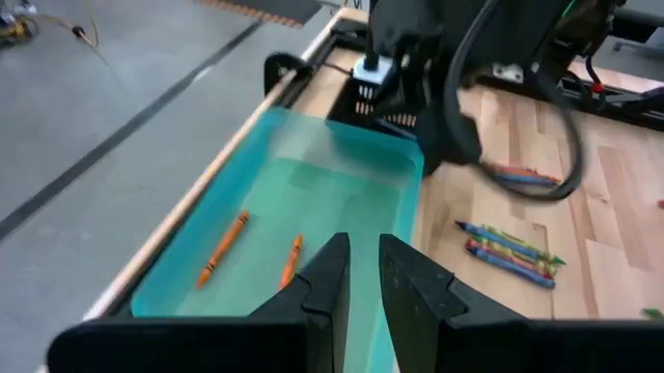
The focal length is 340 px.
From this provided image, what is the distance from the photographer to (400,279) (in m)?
0.081

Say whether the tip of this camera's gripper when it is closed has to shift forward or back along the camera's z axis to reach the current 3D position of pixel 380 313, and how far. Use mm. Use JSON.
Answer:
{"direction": "forward", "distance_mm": 201}

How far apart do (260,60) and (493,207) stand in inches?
79.38

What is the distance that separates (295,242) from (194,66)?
202.0 cm

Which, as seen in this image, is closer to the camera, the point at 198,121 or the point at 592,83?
the point at 592,83

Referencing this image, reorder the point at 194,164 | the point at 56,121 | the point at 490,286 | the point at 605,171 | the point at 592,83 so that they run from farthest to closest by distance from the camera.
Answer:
the point at 56,121 → the point at 194,164 → the point at 592,83 → the point at 605,171 → the point at 490,286

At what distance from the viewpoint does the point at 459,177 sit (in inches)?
16.96

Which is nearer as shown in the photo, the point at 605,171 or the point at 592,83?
the point at 605,171

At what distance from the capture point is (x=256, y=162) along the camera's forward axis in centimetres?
39.2

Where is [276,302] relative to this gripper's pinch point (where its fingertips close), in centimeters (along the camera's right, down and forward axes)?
(-2.1, 0.2, -4.7)

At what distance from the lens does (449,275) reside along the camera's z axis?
7.6cm

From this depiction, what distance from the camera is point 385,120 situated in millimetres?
476

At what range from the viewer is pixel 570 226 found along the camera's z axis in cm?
39.7

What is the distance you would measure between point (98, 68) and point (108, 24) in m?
0.545

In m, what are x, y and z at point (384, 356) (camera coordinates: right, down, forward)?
(0.042, 0.142, 0.283)

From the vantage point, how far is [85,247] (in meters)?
1.210

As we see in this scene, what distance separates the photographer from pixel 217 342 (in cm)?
3.5

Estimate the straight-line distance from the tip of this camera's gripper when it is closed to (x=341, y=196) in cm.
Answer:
28.5

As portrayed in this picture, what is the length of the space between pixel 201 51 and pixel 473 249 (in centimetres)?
224.3

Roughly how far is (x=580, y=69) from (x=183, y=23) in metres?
2.494

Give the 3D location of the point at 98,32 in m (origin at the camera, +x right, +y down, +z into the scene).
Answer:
(-1.541, -1.022, 2.160)

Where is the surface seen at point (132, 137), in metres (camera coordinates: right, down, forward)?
(-0.966, -0.250, 1.589)

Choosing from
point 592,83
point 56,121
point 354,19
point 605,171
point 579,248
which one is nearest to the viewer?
point 579,248

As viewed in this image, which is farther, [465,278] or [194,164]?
[194,164]

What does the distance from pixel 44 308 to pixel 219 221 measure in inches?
45.09

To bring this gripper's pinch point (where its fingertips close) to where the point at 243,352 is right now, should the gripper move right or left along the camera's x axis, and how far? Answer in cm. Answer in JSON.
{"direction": "left", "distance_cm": 2.0}

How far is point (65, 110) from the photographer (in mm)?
1673
